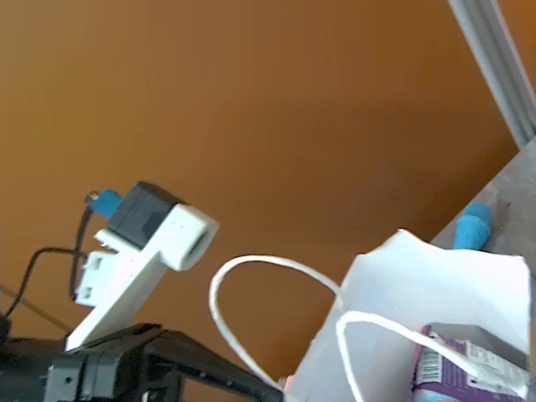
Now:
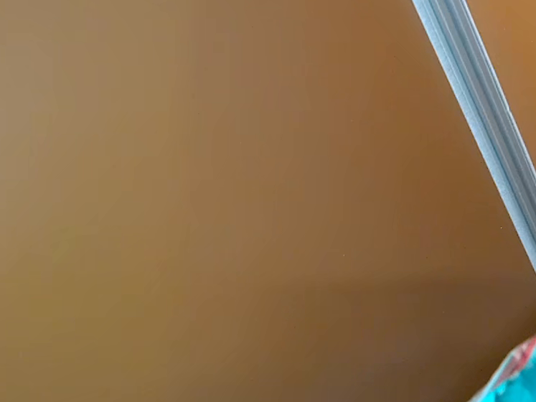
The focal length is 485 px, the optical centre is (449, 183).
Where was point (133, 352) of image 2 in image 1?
[110, 154]
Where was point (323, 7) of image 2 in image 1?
out of view
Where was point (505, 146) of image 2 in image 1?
out of view
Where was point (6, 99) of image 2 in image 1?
out of view
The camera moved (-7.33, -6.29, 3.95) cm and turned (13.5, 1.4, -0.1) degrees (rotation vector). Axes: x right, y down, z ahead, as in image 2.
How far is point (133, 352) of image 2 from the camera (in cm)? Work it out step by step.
Match in image 1: (110, 154)
Lens distortion: small, but non-square pixels can throw off triangulation
Depth by eye ≈ 47.6 cm
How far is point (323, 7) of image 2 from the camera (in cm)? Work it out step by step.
Match in image 1: out of view, so can't triangulate
Depth by eye ≈ 53.6 cm
